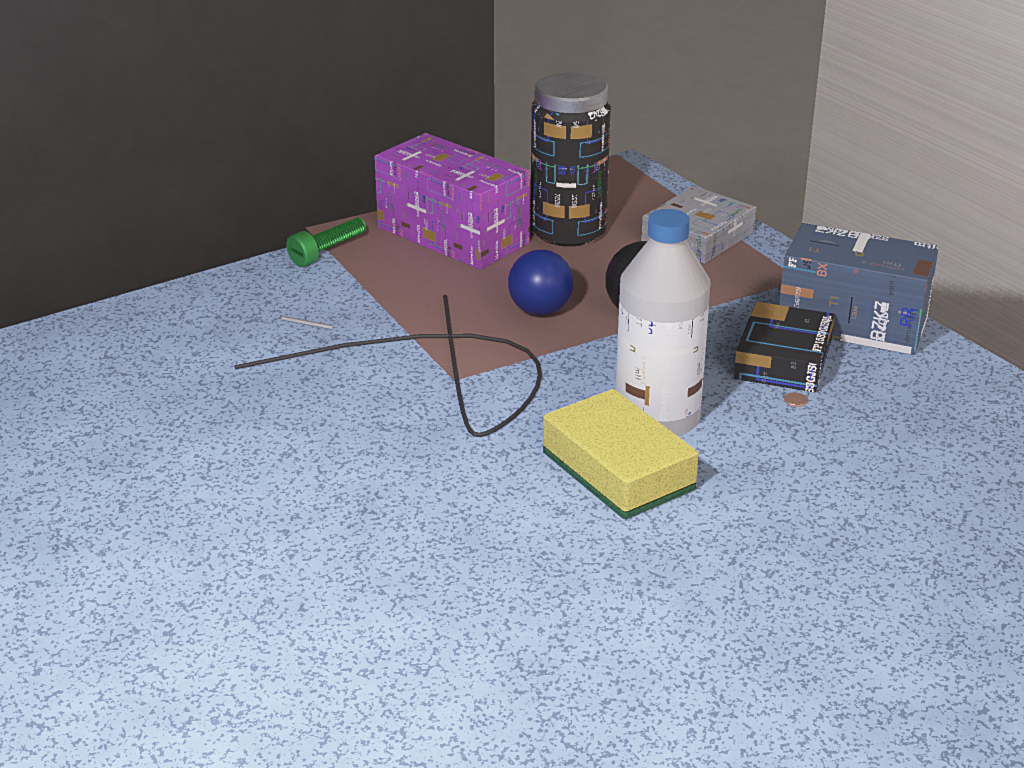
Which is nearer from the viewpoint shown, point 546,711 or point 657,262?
point 546,711

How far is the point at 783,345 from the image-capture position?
1.289 meters

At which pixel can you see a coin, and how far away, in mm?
(795,399), 1269 mm

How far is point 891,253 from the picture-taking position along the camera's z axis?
1.330 meters

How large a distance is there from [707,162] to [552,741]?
2.646 metres

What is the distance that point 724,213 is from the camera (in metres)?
1.490

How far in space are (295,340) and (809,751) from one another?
59.4 cm

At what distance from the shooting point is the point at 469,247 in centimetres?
145.0

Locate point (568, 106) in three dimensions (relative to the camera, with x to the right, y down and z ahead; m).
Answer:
(0.050, -0.245, 1.415)

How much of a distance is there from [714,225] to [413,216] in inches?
10.91

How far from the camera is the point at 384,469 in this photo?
3.910 ft

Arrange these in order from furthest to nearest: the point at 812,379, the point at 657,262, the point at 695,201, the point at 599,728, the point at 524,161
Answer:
the point at 524,161, the point at 695,201, the point at 812,379, the point at 657,262, the point at 599,728

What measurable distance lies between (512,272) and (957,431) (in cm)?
38.9

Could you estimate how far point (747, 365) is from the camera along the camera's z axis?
4.222 ft

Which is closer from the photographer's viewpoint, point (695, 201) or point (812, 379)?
point (812, 379)

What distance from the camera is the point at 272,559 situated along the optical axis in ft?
3.615

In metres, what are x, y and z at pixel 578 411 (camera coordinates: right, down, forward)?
(0.050, 0.020, 1.195)

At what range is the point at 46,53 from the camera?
1576 millimetres
